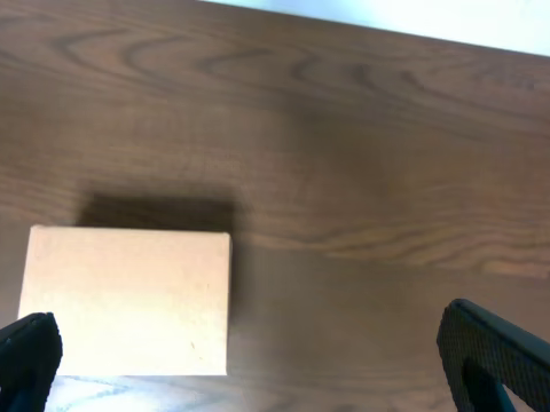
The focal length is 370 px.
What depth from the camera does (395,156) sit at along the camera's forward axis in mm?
548

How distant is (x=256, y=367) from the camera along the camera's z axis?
45.5cm

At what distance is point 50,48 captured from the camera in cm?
47.7

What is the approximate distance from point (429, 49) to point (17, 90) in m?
0.598

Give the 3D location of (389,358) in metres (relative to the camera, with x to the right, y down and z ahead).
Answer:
(0.144, 0.195, 0.491)

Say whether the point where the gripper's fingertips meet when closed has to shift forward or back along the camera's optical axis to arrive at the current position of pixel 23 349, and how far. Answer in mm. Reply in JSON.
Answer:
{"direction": "back", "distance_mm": 20}

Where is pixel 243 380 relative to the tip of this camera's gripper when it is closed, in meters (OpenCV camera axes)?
(-0.029, 0.178, 0.355)

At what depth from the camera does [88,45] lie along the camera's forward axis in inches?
19.23

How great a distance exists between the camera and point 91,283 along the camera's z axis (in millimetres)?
340

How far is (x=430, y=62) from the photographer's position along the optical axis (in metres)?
0.590

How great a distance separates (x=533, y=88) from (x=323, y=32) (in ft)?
1.117

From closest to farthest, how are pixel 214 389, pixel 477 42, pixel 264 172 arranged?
1. pixel 214 389
2. pixel 264 172
3. pixel 477 42

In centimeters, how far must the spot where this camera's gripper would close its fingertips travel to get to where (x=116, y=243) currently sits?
29.7

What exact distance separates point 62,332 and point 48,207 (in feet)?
0.610

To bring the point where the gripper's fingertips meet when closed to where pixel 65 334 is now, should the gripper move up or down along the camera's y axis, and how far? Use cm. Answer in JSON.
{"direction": "down", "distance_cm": 8.4}

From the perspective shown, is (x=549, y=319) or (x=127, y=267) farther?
(x=549, y=319)

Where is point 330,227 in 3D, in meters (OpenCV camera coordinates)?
(0.073, 0.028, 0.508)

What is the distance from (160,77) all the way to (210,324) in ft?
1.118

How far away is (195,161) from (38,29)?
0.947ft

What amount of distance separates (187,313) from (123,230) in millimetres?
103

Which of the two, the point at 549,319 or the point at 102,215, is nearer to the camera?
the point at 102,215

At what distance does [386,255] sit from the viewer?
1.694 ft

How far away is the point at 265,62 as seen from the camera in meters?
0.536

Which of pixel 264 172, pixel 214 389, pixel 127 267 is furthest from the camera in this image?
pixel 264 172

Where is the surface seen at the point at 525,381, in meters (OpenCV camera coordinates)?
(0.044, 0.031, 0.071)

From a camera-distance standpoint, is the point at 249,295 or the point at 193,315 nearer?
the point at 193,315

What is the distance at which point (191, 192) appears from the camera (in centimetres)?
48.0
